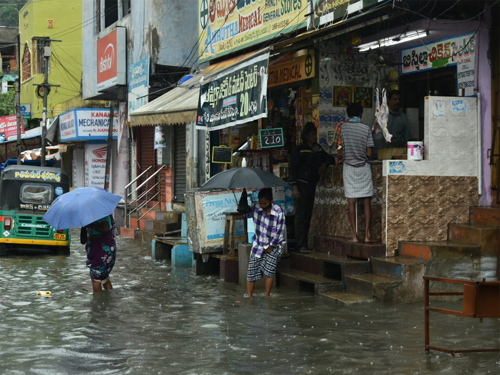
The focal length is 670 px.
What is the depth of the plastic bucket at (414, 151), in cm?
946.1
